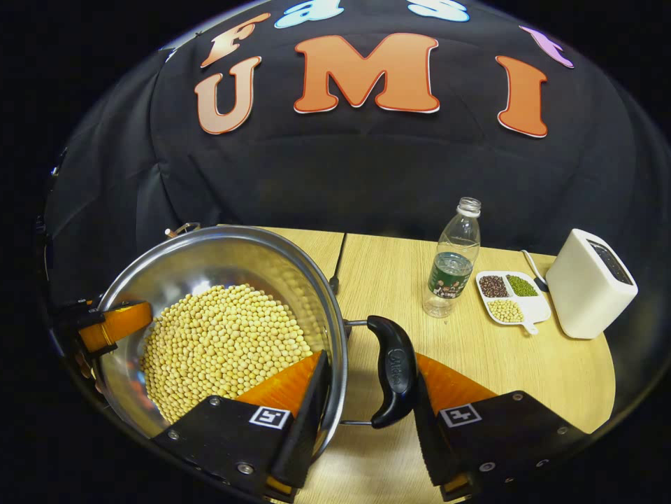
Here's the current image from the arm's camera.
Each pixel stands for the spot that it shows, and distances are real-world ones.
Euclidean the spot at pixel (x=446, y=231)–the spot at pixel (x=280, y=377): 29 cm
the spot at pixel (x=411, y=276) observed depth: 46 cm
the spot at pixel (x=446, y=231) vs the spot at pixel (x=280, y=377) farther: The spot at pixel (x=446, y=231)
